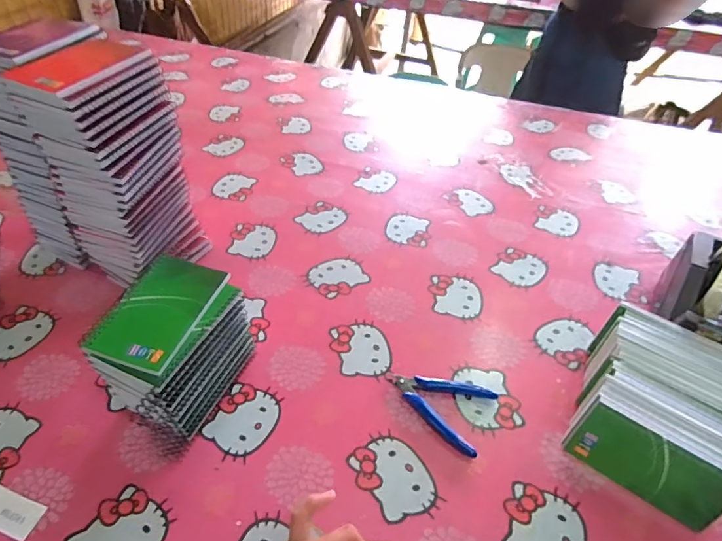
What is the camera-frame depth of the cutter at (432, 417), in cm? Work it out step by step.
Opposite edges: (395, 377), (477, 455)
Actual span across the line of sight ≈ 13.0 cm
Apparent span = √((477 − 395)² + (455 − 377)²) = 113 px
Focal length ≈ 460 px
Depth = focal length × actual span ÷ apparent span = 460 × 13.0 ÷ 113 = 52.9 cm
